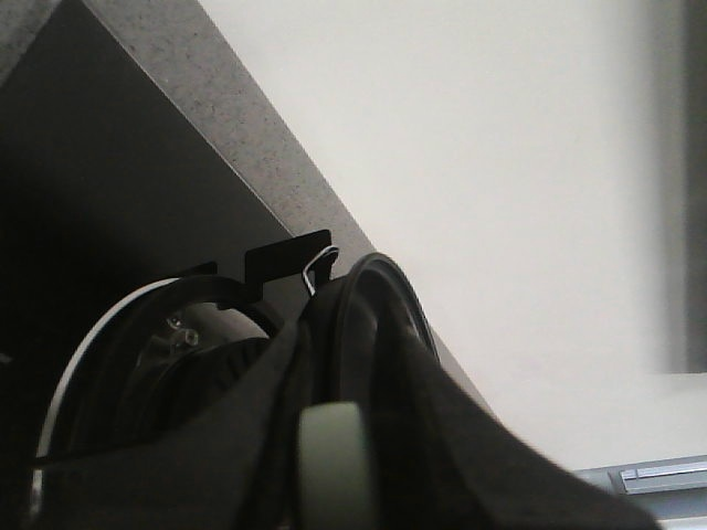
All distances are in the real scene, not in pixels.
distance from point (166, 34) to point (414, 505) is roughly 30.6 centimetres
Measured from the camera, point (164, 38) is 30.9 centimetres away.
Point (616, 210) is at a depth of 49.2 centimetres.
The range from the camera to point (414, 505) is 7.4 centimetres.
